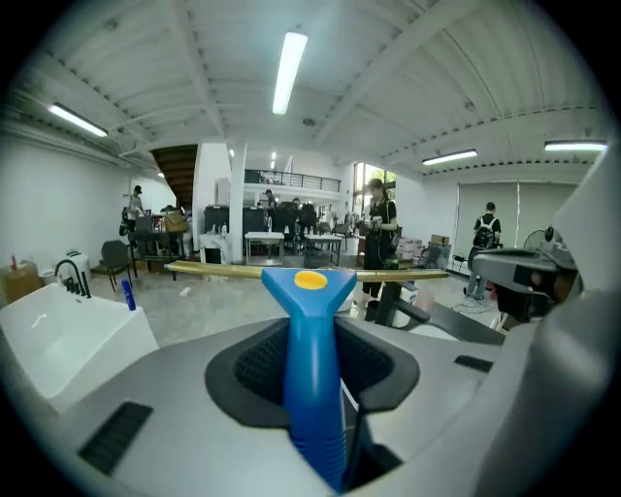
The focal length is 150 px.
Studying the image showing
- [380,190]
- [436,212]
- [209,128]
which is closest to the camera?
[380,190]

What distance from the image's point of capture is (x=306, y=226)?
3509 mm

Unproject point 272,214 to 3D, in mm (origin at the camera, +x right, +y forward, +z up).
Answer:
(-881, 3386, 753)

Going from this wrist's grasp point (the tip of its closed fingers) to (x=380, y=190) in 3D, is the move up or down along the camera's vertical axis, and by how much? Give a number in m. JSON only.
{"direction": "up", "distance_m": 0.759}

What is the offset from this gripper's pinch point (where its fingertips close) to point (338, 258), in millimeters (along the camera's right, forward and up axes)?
(656, 3279, -245)

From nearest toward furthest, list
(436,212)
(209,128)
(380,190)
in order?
1. (380,190)
2. (209,128)
3. (436,212)

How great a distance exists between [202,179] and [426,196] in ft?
21.863

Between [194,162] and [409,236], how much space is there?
23.832ft

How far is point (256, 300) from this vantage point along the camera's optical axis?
2094 millimetres

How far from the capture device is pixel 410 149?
268.0 centimetres

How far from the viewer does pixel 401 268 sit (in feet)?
11.637

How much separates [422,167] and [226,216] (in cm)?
564.0

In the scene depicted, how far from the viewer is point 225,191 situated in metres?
4.022

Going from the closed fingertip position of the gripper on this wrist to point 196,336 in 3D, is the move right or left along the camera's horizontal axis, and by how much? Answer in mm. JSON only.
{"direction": "left", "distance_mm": 1211}

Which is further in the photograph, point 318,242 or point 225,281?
point 318,242

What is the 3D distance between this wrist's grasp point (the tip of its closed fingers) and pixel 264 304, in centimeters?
215.9

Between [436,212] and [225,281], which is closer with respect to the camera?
[225,281]

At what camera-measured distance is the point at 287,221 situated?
3431 mm

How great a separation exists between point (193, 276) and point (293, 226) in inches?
98.00

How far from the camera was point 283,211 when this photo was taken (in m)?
3.334

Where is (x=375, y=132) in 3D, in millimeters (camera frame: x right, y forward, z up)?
(1374, 2465, 2351)

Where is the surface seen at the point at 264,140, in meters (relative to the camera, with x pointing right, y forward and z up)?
(-0.990, 2.769, 2.323)

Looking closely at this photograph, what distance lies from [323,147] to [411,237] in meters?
4.314

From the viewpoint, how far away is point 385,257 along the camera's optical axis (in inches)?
72.30

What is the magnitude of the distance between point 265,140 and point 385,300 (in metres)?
3.643

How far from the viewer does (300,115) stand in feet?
7.303

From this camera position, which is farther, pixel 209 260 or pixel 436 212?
pixel 436 212
